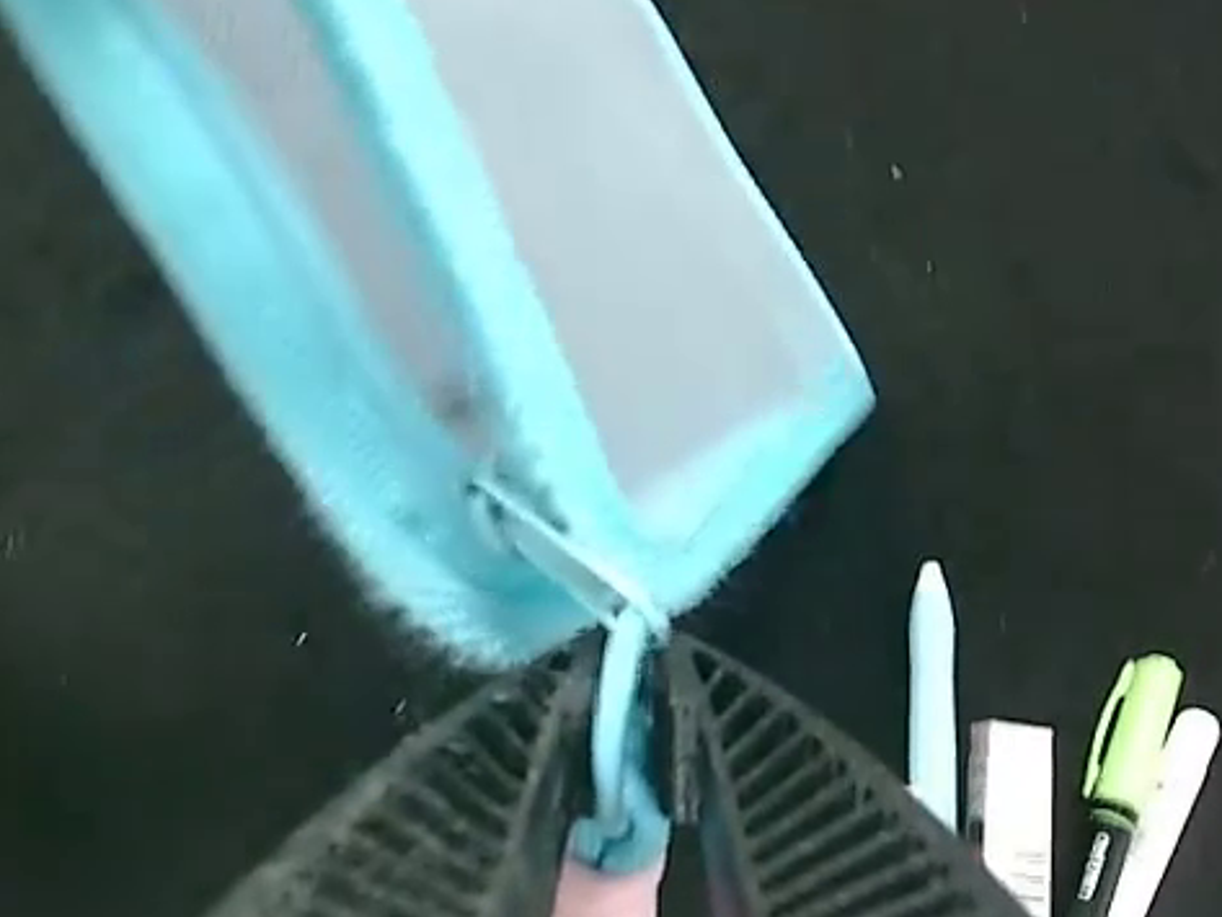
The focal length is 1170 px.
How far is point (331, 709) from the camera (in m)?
0.269
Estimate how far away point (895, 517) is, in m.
0.308
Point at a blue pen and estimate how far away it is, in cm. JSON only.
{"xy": [936, 688], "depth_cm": 29.8}
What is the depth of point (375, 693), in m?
0.272
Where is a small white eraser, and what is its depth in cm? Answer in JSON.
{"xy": [1011, 807], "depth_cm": 29.1}
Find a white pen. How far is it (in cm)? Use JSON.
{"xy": [1169, 835], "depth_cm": 30.0}
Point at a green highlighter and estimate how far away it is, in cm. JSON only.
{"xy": [1130, 752], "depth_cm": 29.9}
